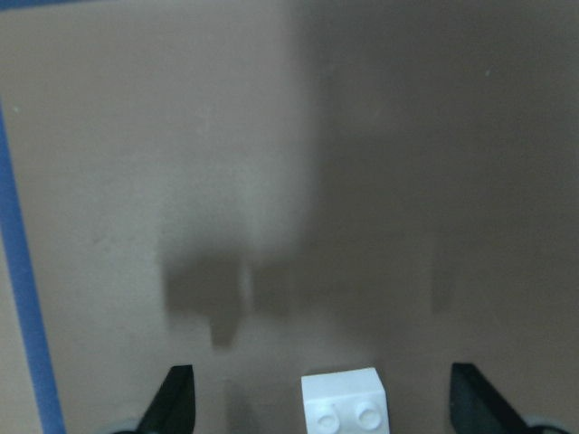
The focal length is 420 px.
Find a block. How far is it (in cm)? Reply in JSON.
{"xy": [345, 402], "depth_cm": 16.2}
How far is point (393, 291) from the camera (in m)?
0.17
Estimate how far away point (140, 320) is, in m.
0.17
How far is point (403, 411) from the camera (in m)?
0.18
